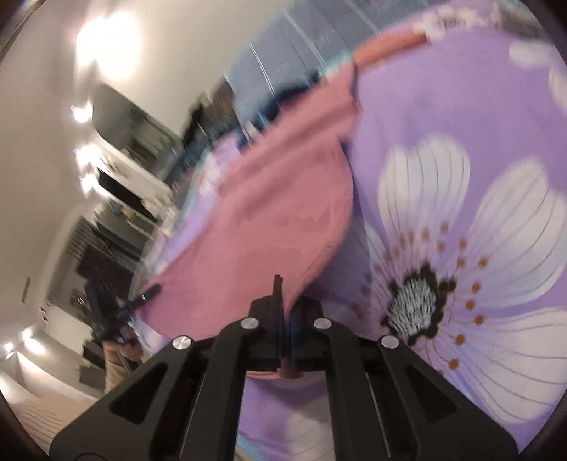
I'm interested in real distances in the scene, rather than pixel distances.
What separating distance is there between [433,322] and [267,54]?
1.33m

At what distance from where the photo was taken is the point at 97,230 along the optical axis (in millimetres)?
3623

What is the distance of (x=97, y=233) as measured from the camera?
3713 millimetres

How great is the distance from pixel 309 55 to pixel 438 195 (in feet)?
3.46

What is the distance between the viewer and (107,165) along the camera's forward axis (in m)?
2.69

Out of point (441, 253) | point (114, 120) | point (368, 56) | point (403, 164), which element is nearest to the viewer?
point (441, 253)

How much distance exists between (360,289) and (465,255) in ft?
0.26

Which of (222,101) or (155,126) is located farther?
(155,126)

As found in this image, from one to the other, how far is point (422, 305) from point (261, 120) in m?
0.64

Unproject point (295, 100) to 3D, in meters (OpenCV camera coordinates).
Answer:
(0.028, -0.322, 0.498)

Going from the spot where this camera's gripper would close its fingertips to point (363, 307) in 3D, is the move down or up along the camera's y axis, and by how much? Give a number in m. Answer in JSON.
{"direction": "down", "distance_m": 0.021}

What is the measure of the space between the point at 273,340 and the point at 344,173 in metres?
0.18

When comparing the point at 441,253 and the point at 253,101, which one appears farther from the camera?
the point at 253,101

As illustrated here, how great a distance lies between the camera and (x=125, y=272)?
4548 millimetres

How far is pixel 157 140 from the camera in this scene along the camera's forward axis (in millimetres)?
3570

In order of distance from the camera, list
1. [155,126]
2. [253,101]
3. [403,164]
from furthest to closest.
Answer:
[155,126]
[253,101]
[403,164]

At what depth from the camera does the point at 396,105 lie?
7.92 inches

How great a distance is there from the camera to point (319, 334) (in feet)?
0.25

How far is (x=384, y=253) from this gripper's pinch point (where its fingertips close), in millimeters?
75

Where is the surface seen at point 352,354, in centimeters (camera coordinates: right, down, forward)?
(2.3, 4.3, 6.2)

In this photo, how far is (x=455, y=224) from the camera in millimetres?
108

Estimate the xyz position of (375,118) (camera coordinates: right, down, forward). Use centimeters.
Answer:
(10.9, -12.9, 22.5)

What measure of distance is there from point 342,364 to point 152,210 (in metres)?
3.80

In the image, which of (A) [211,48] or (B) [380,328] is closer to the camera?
(B) [380,328]

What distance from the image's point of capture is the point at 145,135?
11.102 ft

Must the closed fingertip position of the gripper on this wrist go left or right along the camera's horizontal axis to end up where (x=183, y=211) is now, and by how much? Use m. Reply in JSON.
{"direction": "left", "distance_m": 0.488}

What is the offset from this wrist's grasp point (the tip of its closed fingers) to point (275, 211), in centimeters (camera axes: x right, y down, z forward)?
(-1.2, -5.5, 15.4)
